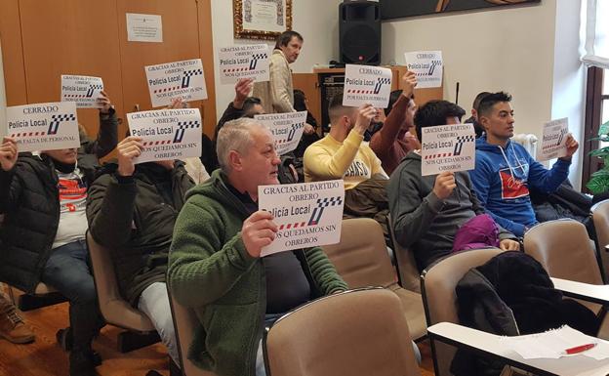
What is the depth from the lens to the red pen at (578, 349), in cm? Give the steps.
Opposite edges: (564, 352), (596, 345)
Real size parallel to the image plane ≈ 8.5 cm
Apparent size = √((596 - 564)² + (352 - 345)²) = 33 px
Focal length ≈ 570 px
Depth = focal length × real size / apparent size = 570 × 8.5 / 33 = 146.8 cm
